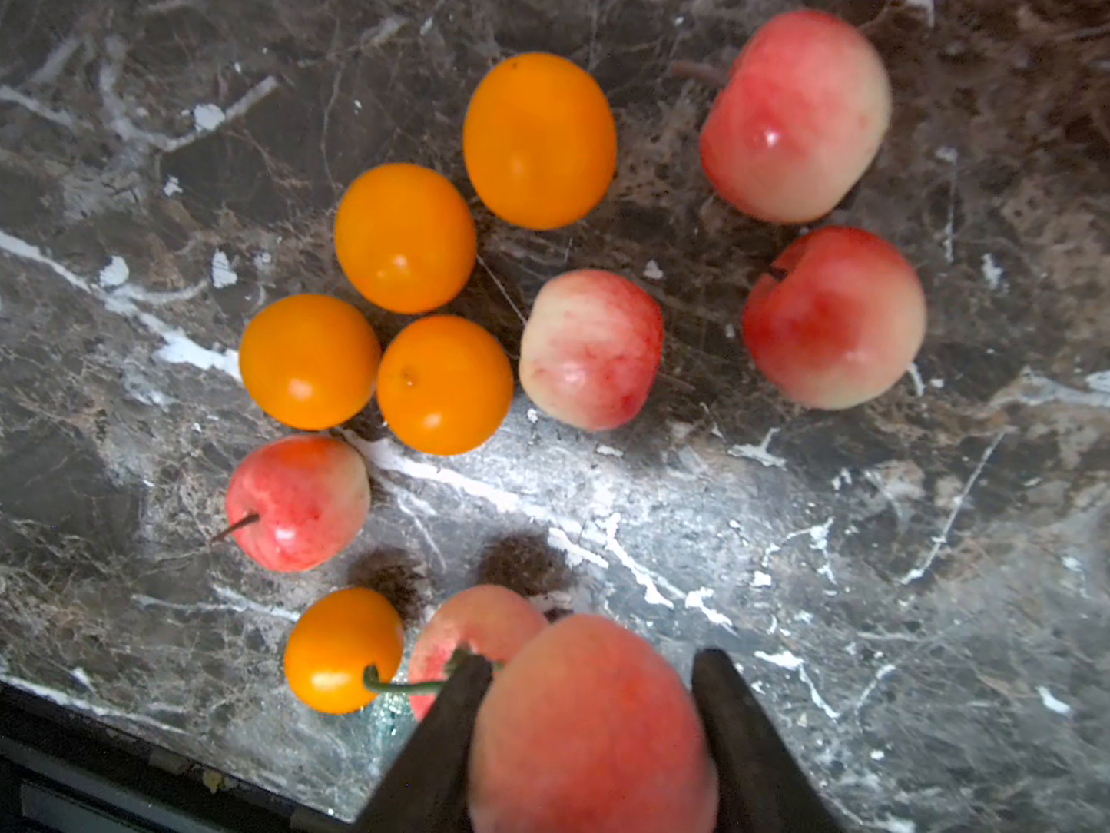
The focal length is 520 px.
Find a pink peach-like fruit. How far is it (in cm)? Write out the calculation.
Pixel: (593, 333)
Opposite edges: (565, 422), (618, 275)
Apparent span = sqrt((618 - 565)**2 + (422 - 275)**2) = 156 px
Actual span ~ 3.3 cm
Depth = focal length * actual span / apparent span = 520 * 3.3 / 156 = 11.0 cm
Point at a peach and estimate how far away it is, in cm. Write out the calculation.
Pixel: (834, 323)
Opposite edges: (777, 259), (897, 379)
Apparent span = sqrt((897 - 777)**2 + (379 - 259)**2) = 170 px
Actual span ~ 3.3 cm
Depth = focal length * actual span / apparent span = 520 * 3.3 / 170 = 10.1 cm
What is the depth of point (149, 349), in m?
0.166
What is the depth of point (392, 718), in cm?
18.8
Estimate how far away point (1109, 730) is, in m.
0.144
